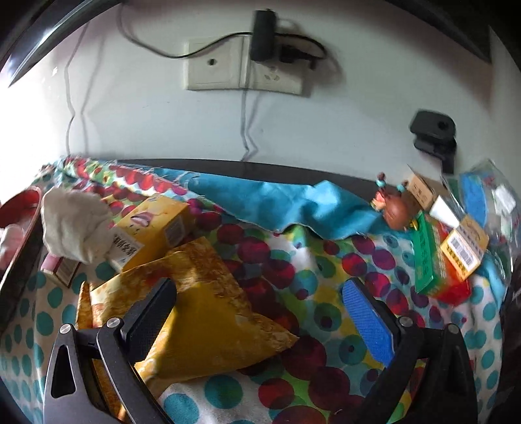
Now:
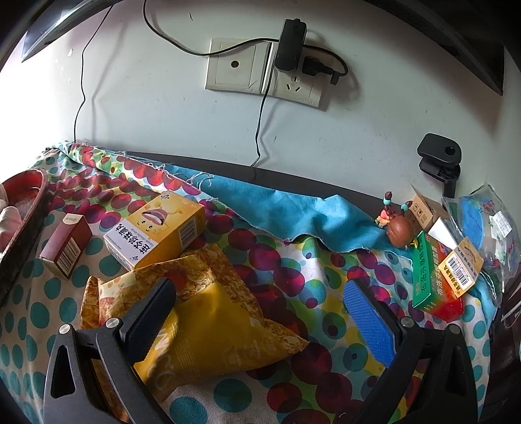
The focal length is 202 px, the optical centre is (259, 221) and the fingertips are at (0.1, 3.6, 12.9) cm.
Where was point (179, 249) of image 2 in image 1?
[165, 248]
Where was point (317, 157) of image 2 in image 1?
[306, 145]
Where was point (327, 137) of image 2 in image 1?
[313, 124]
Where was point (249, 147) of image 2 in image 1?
[237, 142]
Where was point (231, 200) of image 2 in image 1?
[219, 197]
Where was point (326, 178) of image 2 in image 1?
[316, 165]
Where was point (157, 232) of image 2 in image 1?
[144, 234]
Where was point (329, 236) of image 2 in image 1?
[320, 224]
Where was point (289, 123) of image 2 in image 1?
[274, 114]
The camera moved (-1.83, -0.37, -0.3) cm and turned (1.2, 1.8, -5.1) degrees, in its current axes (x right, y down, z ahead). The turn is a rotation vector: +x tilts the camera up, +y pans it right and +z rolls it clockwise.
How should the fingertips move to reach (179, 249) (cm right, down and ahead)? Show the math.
Match in image 1: (165, 248)
Lens distortion: too large to triangulate
Estimated depth ≈ 16.2 cm
Right of the camera ≈ -6.8 cm
Down from the camera ≈ 2.4 cm
Offset = (right, down, depth) − fingertips = (-6.8, 2.4, 16.2) − (0.1, 3.6, 12.9) = (-6.9, -1.2, 3.3) cm
Is that point where the fingertips would close? no
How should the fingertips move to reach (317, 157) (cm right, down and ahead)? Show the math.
Match in image 1: (306, 145)
Lens distortion: small
Corrected for the turn = (306, 145) rotated by (-1.2, -1.8, 5.1) degrees = (305, 154)
Shift in x = 305 − 317 = -12 px
Pixels from centre = 305 − 259 = 46 px
Depth = (focal length × move right − pixels from centre × move ahead) / shift = (202 × (-1.83) − 46 × (-0.3)) / (-12) = (-369.66 − (-13.8)) / (-12) = -355.86 / (-12) = 29.7 cm
Right of the camera ≈ 9.2 cm
Down from the camera ≈ -10.0 cm
Offset = (right, down, depth) − fingertips = (9.2, -10.0, 29.7) − (0.1, 3.6, 12.9) = (9.1, -13.6, 16.8) cm
Is that point where the fingertips would close? no
